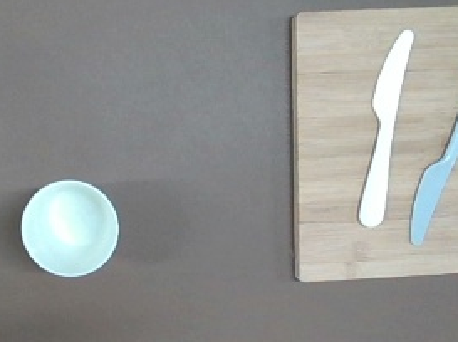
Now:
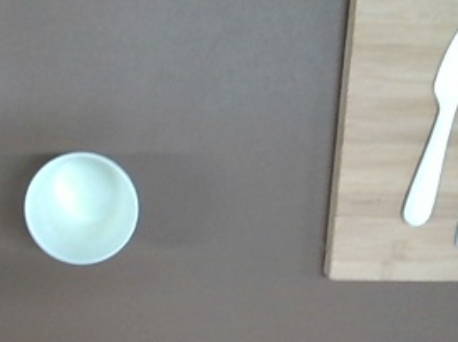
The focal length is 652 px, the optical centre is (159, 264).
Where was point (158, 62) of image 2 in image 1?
[131, 102]
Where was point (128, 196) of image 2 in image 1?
[110, 217]
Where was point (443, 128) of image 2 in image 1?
[385, 140]
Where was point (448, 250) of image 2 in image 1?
[405, 248]
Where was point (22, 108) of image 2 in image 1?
[17, 149]
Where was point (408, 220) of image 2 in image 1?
[364, 223]
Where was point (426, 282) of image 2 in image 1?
[389, 279]
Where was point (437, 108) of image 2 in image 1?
[377, 123]
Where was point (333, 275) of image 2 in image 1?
[302, 278]
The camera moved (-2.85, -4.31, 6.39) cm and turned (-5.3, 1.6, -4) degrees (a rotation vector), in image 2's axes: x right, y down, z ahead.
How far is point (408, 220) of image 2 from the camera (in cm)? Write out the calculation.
Same point in image 1: (364, 223)
Lens distortion: small
With the camera's turn undone = (364, 223) rotated by (5.3, -1.6, 4) degrees = (350, 176)
Parallax in x = 350 - 408 = -58 px
Pixels from centre = 350 - 159 = 191 px
Depth = (focal length * move right - pixels from centre * move ahead) / parallax = (652 * (-2.85) - 191 * 6.39) / (-58) = (-1858.2 - 1220.49) / (-58) = -3078.69 / (-58) = 53.1 cm
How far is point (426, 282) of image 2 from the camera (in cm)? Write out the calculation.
Same point in image 1: (389, 279)
Lens distortion: small
With the camera's turn undone = (389, 279) rotated by (5.3, -1.6, 4) degrees = (369, 234)
Parallax in x = 369 - 426 = -57 px
Pixels from centre = 369 - 159 = 210 px
Depth = (focal length * move right - pixels from centre * move ahead) / parallax = (652 * (-2.85) - 210 * 6.39) / (-57) = (-1858.2 - 1341.9) / (-57) = -3200.1 / (-57) = 56.1 cm
